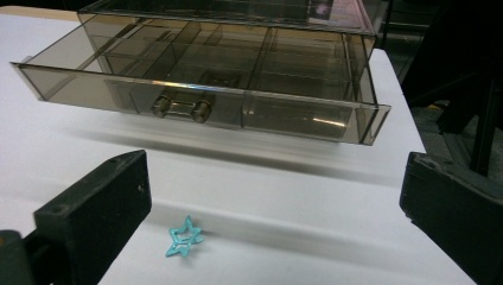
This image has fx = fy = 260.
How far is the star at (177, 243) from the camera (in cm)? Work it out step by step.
Actual size: about 2.6 cm
Edges: (165, 255), (195, 227)
Size in the image = sqrt((195 - 165)^2 + (255 - 227)^2) = 41 px
Distance = focal length * actual size / size in the image = 260 * 2.6 / 41 = 16.5 cm
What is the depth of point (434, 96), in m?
1.16
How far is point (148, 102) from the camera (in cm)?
16.3
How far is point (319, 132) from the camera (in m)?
0.15
